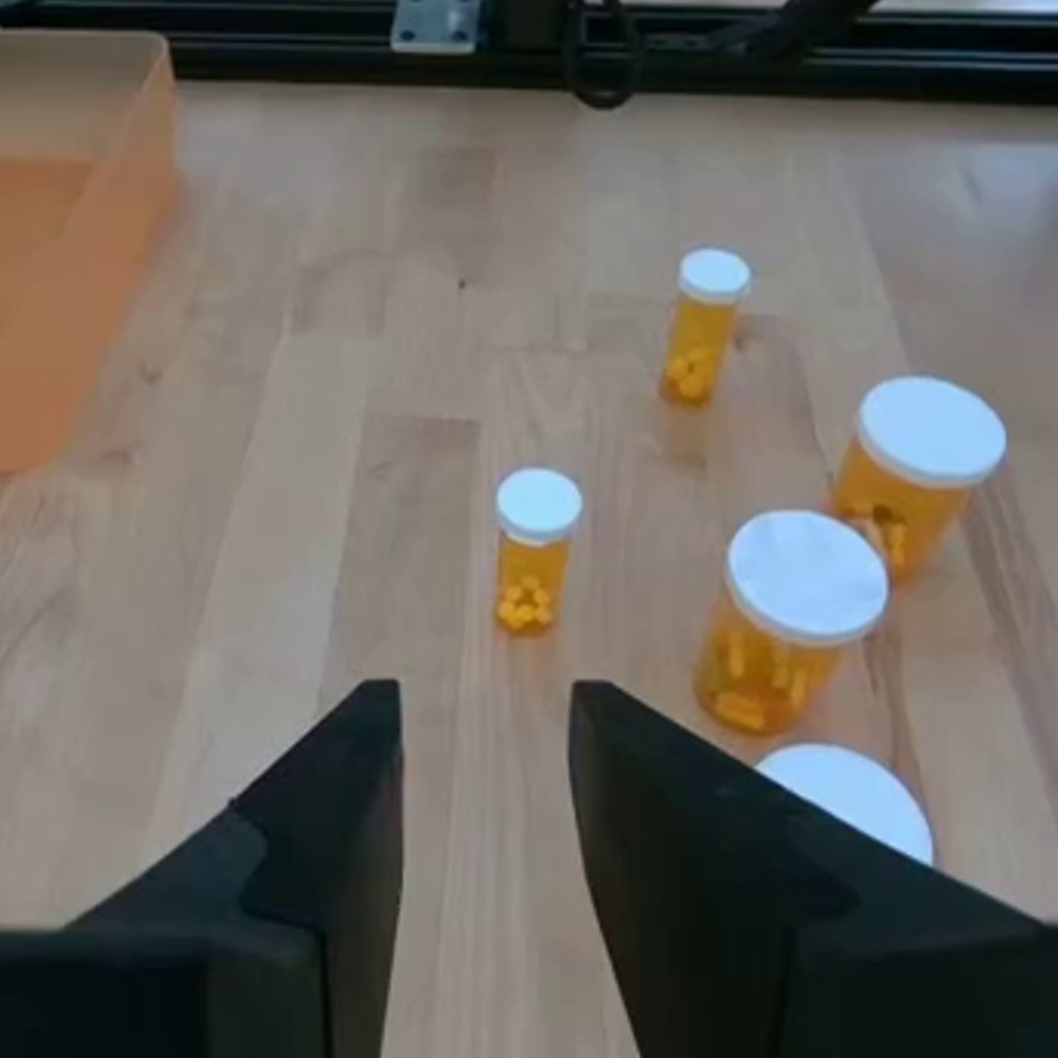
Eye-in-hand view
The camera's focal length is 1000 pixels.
1. Give me the width of the broad round white cap at <927, 422>, please.
45 millimetres
2. What's the distance from my viewpoint to the bottle at <804, 598>?
279 millimetres
